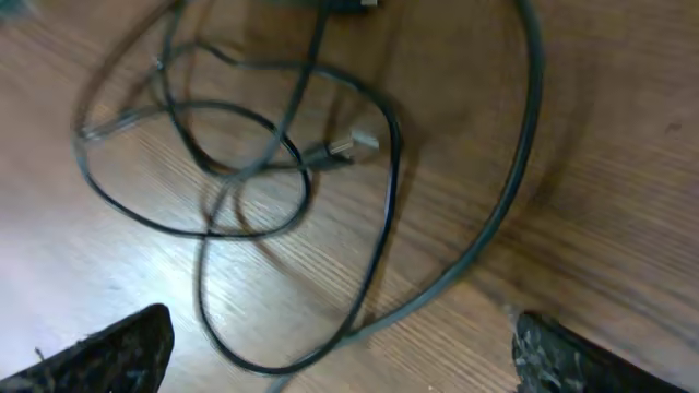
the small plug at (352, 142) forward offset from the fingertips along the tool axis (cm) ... 7.4
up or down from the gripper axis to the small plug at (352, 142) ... up
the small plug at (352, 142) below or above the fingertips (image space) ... above
